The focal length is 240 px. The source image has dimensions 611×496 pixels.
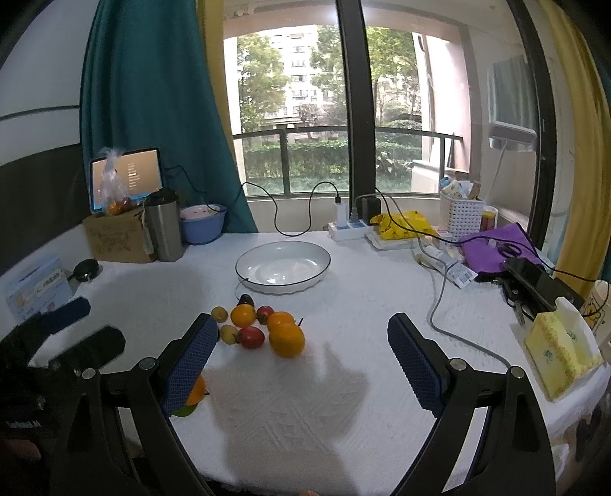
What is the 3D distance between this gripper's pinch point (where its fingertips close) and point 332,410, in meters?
0.142

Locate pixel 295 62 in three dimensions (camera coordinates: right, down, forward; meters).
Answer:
(-0.058, -1.558, 1.507)

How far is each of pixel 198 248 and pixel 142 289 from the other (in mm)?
203

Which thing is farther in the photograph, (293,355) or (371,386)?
(293,355)

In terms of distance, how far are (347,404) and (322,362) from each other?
6.5 cm

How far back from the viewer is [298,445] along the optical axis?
159 mm

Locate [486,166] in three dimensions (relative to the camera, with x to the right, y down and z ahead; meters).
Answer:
(1.657, -0.750, 1.535)

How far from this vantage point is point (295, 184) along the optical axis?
2.047 metres

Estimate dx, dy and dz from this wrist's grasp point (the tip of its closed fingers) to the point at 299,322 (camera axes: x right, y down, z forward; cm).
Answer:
(-0.5, 6.6, 18.8)

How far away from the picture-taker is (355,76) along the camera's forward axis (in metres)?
0.500

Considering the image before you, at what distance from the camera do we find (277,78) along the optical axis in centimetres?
159.1

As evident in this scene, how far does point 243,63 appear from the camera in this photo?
5.046ft

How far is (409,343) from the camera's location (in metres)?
0.085

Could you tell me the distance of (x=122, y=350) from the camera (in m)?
0.096

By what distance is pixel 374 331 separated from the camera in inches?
11.44

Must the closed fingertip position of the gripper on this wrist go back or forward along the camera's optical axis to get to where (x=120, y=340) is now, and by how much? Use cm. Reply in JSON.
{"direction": "back", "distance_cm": 3.4}

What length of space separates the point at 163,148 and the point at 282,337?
26.68 inches

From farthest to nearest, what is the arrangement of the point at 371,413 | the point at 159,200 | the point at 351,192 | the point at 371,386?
the point at 351,192 → the point at 159,200 → the point at 371,386 → the point at 371,413

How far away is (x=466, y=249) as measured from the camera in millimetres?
391

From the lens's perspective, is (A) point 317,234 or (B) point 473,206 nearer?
(B) point 473,206

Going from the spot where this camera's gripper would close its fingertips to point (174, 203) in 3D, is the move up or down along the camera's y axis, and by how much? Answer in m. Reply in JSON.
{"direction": "up", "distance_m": 0.140}

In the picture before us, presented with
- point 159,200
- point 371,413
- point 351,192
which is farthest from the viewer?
point 351,192

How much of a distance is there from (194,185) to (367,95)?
58.3 centimetres

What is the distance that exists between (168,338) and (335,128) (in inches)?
78.65

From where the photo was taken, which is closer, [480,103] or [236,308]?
[236,308]

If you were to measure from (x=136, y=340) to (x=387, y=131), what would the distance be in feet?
7.235

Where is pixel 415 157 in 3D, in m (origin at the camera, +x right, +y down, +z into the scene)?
(1.068, -0.866, 1.917)
